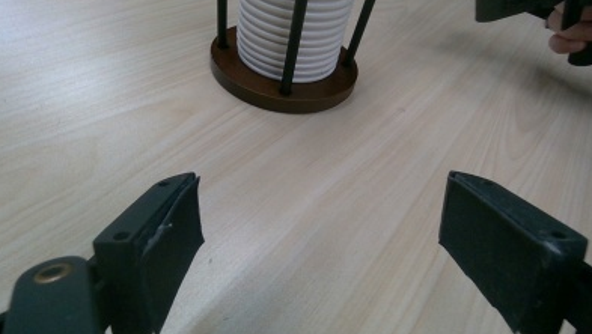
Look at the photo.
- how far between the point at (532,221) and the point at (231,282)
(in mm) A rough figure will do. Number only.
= 105
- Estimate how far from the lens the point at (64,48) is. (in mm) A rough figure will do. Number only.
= 212
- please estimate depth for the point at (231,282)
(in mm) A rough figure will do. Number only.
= 133
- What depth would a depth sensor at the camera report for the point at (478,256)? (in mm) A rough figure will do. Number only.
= 82
